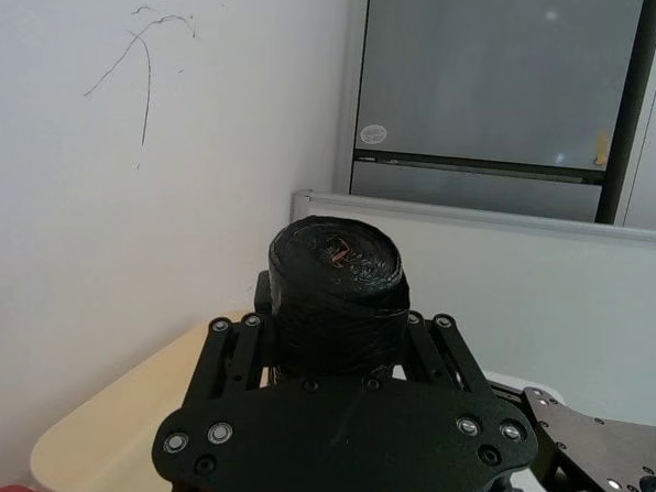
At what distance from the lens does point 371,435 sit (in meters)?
0.100

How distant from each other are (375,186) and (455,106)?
0.943 feet

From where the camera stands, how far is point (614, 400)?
0.777 meters

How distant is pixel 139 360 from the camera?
50.7 cm

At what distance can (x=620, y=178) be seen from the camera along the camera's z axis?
99.9 centimetres

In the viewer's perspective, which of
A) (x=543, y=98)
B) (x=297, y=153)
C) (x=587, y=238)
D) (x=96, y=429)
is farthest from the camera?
(x=543, y=98)

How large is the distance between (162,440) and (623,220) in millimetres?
1166

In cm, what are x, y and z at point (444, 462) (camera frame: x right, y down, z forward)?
(2.5, 4.7, 9.5)

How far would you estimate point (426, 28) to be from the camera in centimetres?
106.8

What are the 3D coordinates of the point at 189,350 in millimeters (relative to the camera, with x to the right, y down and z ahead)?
(-172, 130, 537)

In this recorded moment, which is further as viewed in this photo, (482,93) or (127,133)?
(482,93)

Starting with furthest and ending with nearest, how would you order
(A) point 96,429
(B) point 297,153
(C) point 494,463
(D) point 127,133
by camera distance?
(B) point 297,153
(D) point 127,133
(A) point 96,429
(C) point 494,463

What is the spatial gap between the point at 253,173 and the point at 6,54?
0.407 metres

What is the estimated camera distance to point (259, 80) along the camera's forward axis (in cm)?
66.7

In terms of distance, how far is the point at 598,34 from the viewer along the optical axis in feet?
3.169

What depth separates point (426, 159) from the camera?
1.145 m

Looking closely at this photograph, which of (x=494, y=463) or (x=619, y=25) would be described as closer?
(x=494, y=463)

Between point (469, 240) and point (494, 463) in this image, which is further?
point (469, 240)

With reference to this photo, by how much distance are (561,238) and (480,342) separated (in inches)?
9.61

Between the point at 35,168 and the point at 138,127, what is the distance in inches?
4.80

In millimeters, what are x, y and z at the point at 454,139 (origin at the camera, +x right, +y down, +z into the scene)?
(322, -273, 1108)

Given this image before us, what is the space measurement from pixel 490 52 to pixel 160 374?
1008mm

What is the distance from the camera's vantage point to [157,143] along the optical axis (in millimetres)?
478
